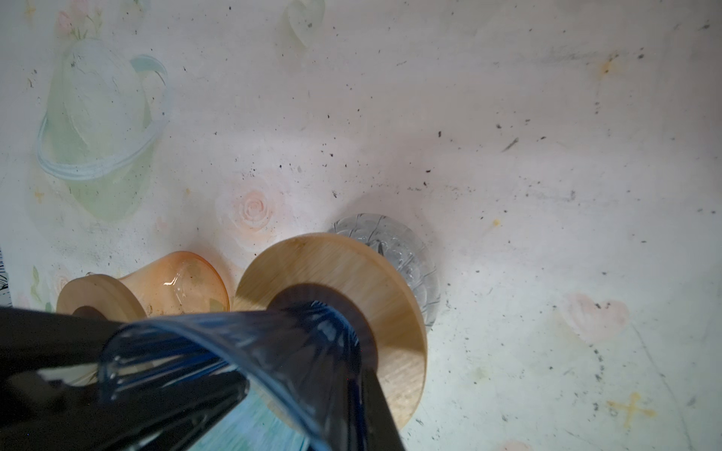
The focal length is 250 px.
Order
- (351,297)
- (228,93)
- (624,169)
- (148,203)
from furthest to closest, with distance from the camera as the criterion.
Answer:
(148,203) → (228,93) → (624,169) → (351,297)

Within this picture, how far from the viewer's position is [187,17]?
242mm

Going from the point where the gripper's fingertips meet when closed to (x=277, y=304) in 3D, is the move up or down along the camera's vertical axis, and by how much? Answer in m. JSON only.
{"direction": "up", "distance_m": 0.021}

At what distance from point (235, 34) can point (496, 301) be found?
1.014 ft

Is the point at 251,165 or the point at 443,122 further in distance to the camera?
the point at 251,165

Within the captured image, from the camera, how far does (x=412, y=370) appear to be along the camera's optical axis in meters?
0.105

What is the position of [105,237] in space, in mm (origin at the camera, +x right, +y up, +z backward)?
(-332, 3, -338)

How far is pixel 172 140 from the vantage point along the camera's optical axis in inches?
10.74

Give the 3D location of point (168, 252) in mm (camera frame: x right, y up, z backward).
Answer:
(-222, -15, -302)

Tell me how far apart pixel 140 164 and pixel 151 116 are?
0.178 ft

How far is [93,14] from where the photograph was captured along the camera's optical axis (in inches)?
11.00

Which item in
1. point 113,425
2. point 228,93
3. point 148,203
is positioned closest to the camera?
point 113,425

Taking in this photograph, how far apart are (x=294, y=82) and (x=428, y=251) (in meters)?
0.177

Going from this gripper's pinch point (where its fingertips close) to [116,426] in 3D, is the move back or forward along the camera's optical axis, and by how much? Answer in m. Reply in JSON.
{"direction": "back", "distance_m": 0.027}

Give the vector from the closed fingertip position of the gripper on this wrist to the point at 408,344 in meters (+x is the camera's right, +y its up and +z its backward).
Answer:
(0.023, 0.010, -0.009)

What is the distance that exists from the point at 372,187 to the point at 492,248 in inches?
4.02

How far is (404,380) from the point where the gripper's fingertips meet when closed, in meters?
0.026

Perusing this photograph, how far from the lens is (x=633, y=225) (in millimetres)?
160

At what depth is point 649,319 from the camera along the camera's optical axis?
0.165m

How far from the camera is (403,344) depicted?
10.4cm

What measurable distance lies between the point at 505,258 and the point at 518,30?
0.466 ft

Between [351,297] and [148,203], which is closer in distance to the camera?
[351,297]

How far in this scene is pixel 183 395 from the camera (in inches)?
3.10

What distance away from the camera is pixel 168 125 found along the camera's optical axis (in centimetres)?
27.1

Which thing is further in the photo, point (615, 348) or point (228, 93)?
point (228, 93)

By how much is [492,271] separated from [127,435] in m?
0.208

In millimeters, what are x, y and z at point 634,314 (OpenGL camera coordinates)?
(187, -47, -167)
